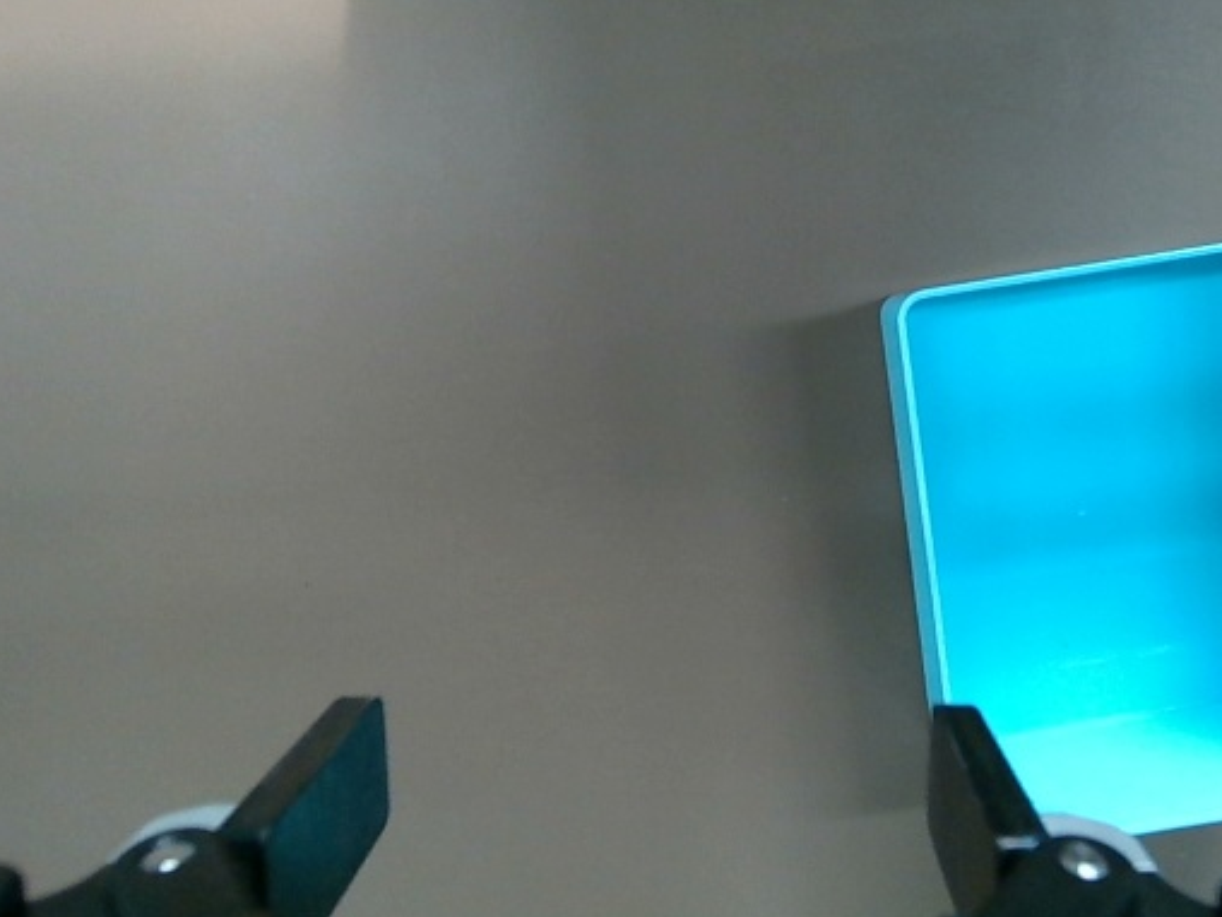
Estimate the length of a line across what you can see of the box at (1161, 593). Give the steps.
Actual span ≈ 31.3 cm
Edge pixels: (1121, 261), (1190, 825)
Apparent span = √((1190 - 1121)² + (825 - 261)²) = 568 px
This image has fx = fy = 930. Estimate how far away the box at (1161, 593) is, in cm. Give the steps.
Distance from the camera = focal length · actual span / apparent span = 930 · 31.3 / 568 = 51.2 cm
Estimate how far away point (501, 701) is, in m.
0.57
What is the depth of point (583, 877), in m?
0.58
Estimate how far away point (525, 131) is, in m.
0.53
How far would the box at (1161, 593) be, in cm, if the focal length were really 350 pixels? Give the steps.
Distance from the camera = focal length · actual span / apparent span = 350 · 31.3 / 568 = 19.3 cm
